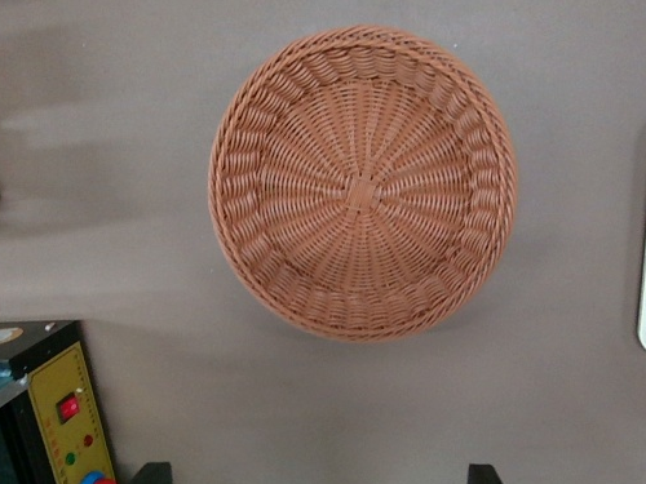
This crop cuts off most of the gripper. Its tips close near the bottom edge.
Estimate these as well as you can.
What's the distance between the gripper's fingertips and the round reddish-brown wicker basket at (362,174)? No need to be exact. Answer in a sentence.
=> The separation between the fingertips and the round reddish-brown wicker basket measures 40cm.
